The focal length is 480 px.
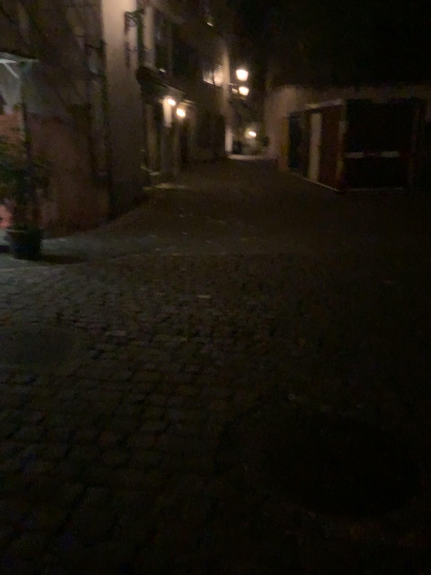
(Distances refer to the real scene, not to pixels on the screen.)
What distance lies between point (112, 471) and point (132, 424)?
387mm

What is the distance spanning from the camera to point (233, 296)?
16.2 feet

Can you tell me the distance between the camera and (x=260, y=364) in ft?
10.7

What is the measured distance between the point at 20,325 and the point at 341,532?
3.05 metres

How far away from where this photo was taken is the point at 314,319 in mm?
4219

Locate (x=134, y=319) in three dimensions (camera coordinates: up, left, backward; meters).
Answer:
(-0.33, 0.69, -4.17)

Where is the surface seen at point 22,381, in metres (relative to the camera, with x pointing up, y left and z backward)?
(-0.63, 1.20, -2.99)

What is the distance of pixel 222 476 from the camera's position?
212 cm

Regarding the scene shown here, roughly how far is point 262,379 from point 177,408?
632mm

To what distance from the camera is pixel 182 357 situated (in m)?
3.35

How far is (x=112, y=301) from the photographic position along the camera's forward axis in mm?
4727

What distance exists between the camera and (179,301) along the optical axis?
4.74 m

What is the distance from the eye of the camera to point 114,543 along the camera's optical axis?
5.76ft

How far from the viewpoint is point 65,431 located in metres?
2.46

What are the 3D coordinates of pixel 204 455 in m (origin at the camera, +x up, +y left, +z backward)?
(-0.82, 0.05, -2.26)
